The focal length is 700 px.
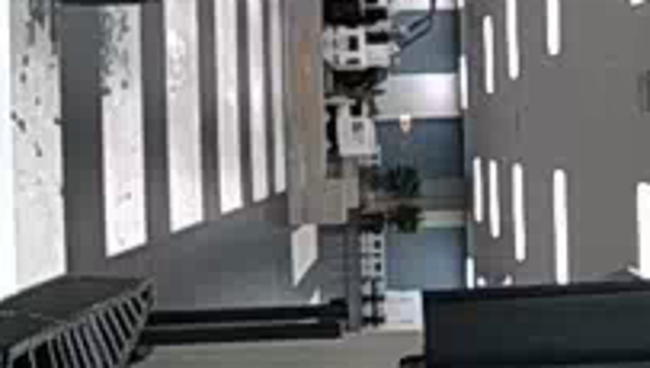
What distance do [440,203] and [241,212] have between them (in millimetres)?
6995

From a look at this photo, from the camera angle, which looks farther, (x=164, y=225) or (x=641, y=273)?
(x=641, y=273)

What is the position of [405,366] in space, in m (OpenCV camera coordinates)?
(0.201, 0.446, 1.715)

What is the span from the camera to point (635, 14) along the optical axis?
171.99 inches

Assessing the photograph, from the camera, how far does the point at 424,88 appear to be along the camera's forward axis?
1138.2cm

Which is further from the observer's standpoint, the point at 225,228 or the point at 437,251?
the point at 437,251

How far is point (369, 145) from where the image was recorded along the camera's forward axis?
31.804 feet

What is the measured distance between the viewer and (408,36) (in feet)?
35.46

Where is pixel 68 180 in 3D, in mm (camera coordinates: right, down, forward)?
(-851, -15, 2412)

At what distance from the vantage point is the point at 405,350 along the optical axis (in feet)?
9.46

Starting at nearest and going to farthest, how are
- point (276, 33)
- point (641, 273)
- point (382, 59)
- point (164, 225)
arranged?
point (164, 225)
point (641, 273)
point (276, 33)
point (382, 59)

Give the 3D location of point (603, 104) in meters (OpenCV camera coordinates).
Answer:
(2.150, -0.616, 5.135)

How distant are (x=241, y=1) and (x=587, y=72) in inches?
113.36

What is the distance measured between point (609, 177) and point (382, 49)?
18.530ft

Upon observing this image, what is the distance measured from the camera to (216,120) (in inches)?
167.76

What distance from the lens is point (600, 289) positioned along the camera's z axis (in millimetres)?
1752

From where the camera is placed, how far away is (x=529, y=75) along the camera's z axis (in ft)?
25.82

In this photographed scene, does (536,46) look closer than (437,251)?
Yes

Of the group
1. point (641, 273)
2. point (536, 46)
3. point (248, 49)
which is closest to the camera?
point (641, 273)

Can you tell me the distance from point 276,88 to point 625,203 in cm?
320.1

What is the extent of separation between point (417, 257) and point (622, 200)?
283.24 inches

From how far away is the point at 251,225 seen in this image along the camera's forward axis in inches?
201.35

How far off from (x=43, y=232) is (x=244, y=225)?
9.020 feet
